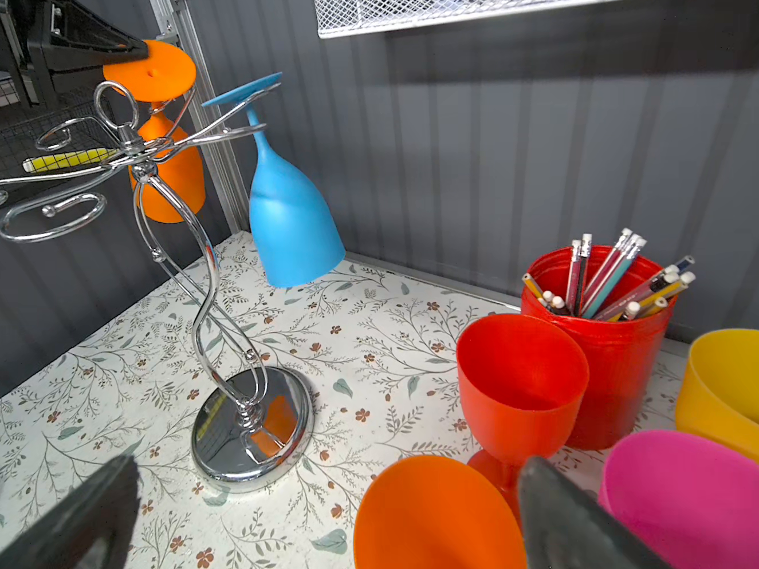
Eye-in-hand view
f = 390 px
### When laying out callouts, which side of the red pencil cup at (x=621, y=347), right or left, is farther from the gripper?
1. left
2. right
2

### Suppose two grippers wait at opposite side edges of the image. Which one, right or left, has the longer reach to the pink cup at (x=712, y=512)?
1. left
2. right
1

